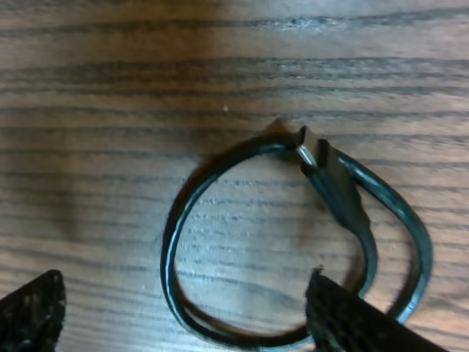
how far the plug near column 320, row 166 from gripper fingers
2.1 in
